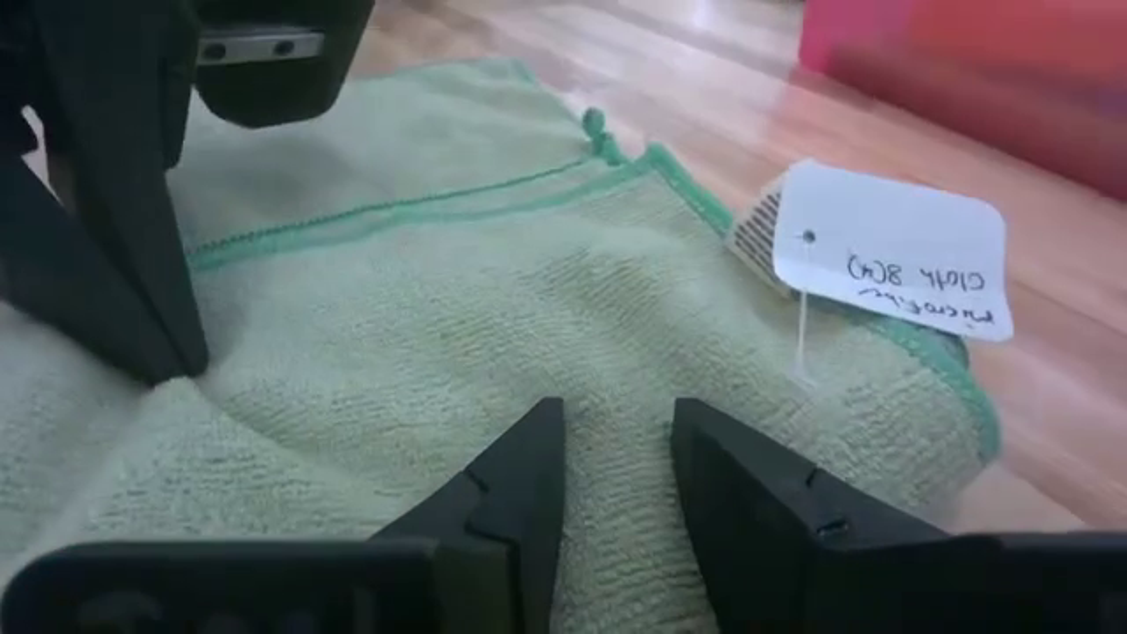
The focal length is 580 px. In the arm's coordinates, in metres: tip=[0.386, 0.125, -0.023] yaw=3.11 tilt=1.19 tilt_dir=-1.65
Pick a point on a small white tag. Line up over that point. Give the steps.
Small white tag: pixel (890, 245)
Where the gripper would land: (618, 426)
Error right in the image ≈ 0.063 m
Error up in the image ≈ 0.041 m
Image right, in the arm's axes = (cos(yaw), sin(yaw)) = (cos(3.11), sin(3.11)) = (-1.000, 0.032)
Image up, in the arm's axes = (-sin(yaw), cos(yaw)) = (-0.032, -1.000)
Move = error right * image right + error up * image up = 0.063 * (-1.000, 0.032) + 0.041 * (-0.032, -1.000) = (-0.064, -0.039) m
Goal = tip + move = (0.386, 0.125) + (-0.064, -0.039) = (0.322, 0.086) m
Distance to move = sqrt((-0.064)^2 + (-0.039)^2) = 0.075 m
Lined up before the move (within 0.02 m)? 0.075 >= 0.02, so no
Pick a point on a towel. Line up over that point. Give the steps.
Towel: pixel (412, 310)
Where the gripper would land: (618, 426)
Error right in the image ≈ -0.046 m
Error up in the image ≈ 0.032 m
Image right, in the arm's axes = (cos(yaw), sin(yaw)) = (cos(3.11), sin(3.11)) = (-1.000, 0.032)
Image up, in the arm's axes = (-sin(yaw), cos(yaw)) = (-0.032, -1.000)
Move = error right * image right + error up * image up = -0.046 * (-1.000, 0.032) + 0.032 * (-0.032, -1.000) = (0.045, -0.033) m
Goal = tip + move = (0.386, 0.125) + (0.045, -0.033) = (0.431, 0.092) m
Distance to move = sqrt(0.045^2 + (-0.033)^2) = 0.056 m
Lined up before the move (within 0.02 m)? 0.056 >= 0.02, so no
